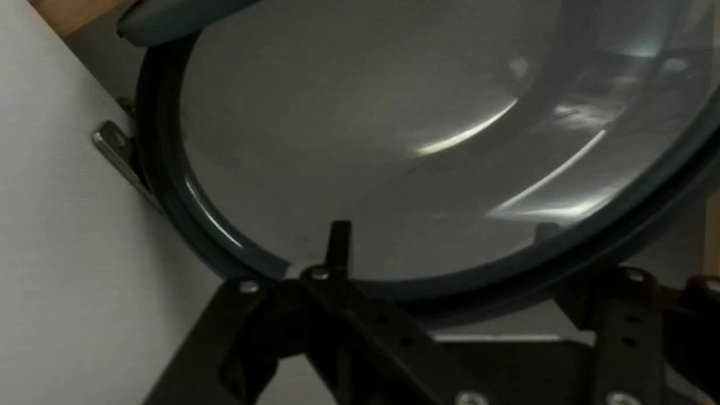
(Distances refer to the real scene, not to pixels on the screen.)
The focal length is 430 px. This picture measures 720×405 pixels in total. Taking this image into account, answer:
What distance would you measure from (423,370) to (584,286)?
0.08 metres

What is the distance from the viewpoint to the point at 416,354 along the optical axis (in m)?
0.08

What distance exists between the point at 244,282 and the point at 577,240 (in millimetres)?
102

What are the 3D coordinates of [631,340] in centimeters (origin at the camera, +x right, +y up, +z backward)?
(5.5, -2.8, -8.6)

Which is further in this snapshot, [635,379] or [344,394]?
[344,394]

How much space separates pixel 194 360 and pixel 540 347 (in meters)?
0.07

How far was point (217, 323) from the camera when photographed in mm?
98

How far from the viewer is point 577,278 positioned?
13.2cm

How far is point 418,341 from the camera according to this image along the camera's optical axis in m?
0.09

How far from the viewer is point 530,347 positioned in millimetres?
94

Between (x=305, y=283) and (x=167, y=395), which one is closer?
(x=167, y=395)

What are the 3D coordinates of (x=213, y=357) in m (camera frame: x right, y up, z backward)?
(-0.030, -0.032, -0.088)

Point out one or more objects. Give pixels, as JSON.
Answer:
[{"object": "big round lid", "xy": [341, 124]}]

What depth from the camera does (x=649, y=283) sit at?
11.7cm

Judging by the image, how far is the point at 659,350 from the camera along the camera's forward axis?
0.273ft

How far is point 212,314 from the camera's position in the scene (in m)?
0.10

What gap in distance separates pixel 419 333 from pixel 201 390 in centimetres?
4.3
